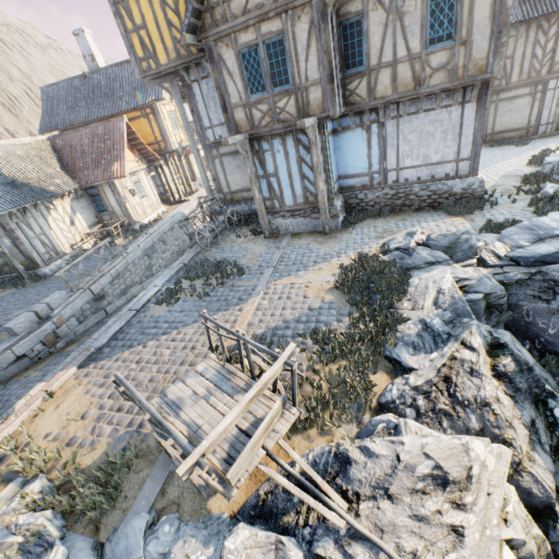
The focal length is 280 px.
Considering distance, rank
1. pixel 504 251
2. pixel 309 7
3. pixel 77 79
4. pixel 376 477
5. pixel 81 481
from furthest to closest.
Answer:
1. pixel 77 79
2. pixel 309 7
3. pixel 504 251
4. pixel 81 481
5. pixel 376 477

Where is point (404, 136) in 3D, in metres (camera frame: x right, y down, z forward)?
(4.58, -5.22, 10.22)

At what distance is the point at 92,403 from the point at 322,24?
37.5ft

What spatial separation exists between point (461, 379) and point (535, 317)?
10.7 ft

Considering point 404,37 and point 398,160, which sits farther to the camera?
point 398,160

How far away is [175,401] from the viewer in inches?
175

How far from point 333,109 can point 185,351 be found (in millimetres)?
8550

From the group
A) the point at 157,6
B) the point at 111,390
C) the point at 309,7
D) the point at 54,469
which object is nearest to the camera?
the point at 54,469

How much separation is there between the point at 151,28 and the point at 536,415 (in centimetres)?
1624

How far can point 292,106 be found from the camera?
9336 millimetres

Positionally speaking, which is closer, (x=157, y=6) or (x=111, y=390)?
(x=111, y=390)

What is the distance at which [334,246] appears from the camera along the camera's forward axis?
1002 cm

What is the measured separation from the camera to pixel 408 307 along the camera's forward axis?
6.31 m

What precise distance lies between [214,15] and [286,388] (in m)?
11.0

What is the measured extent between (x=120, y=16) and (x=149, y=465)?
15130 millimetres

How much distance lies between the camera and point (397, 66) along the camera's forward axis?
28.9 feet

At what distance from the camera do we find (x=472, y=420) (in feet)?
13.6

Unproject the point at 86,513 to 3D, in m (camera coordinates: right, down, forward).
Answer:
(-2.86, 3.47, 4.15)

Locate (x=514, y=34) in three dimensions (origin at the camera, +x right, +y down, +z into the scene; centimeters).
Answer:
(1244, -1294, 1477)

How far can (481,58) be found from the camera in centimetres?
810

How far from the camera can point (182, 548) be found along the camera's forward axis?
3.43 m

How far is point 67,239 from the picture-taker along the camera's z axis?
52.0ft

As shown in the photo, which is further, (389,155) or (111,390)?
(389,155)
